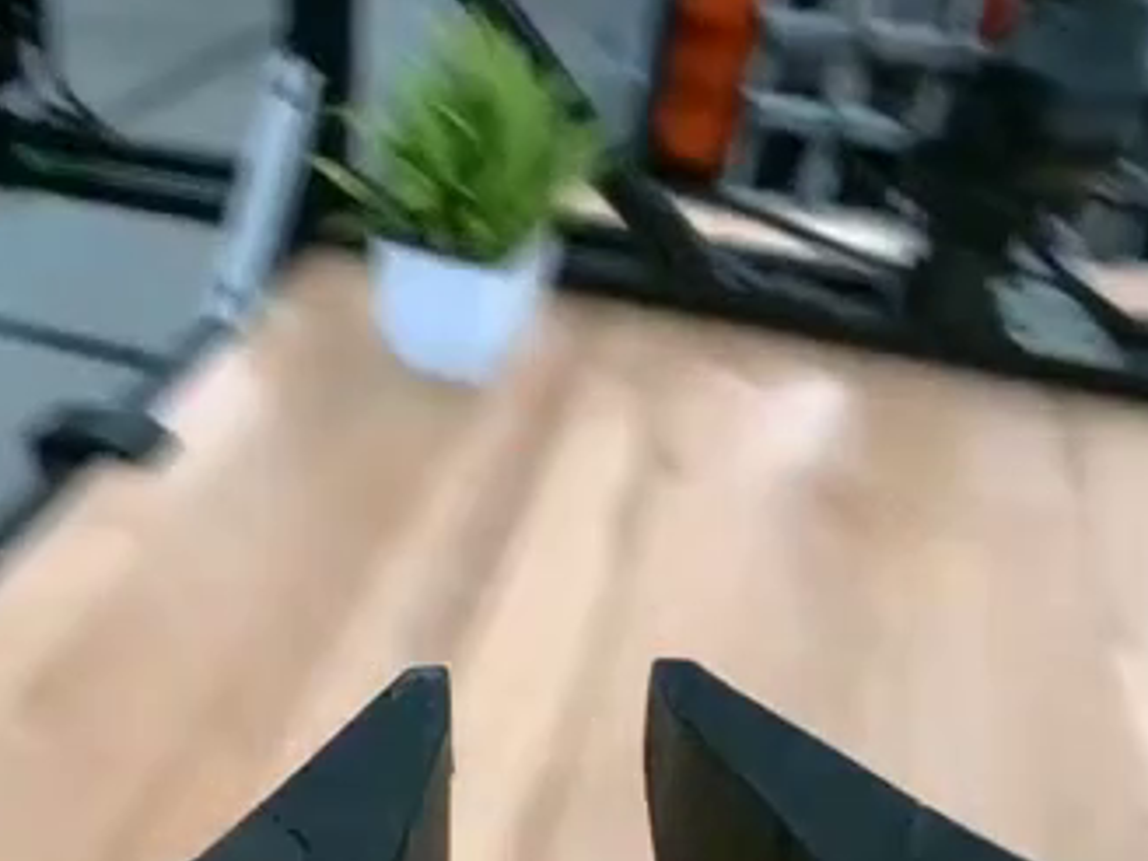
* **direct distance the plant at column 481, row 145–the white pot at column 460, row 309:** 8 cm
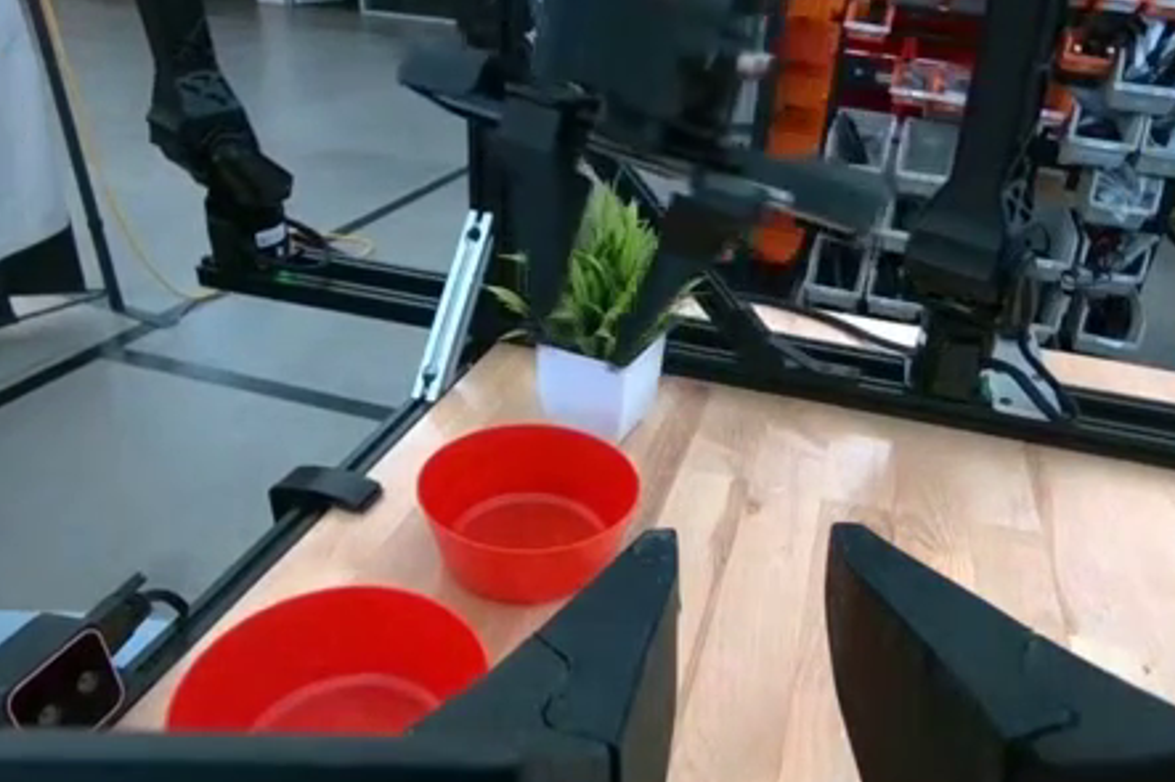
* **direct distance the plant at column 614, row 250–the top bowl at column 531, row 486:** 15 cm
